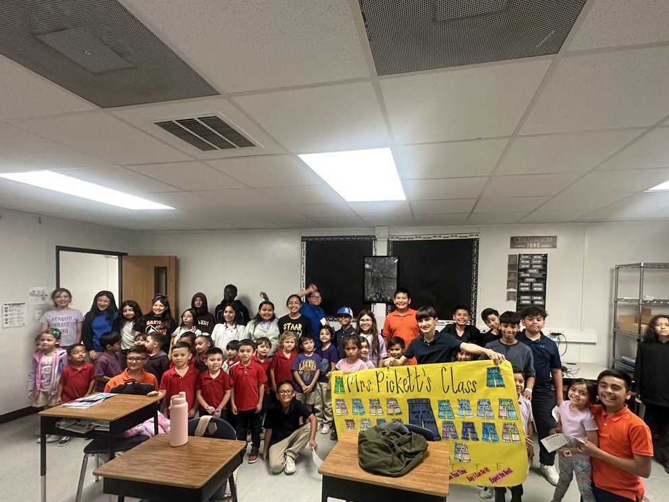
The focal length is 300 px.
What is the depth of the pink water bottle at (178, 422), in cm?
176.4
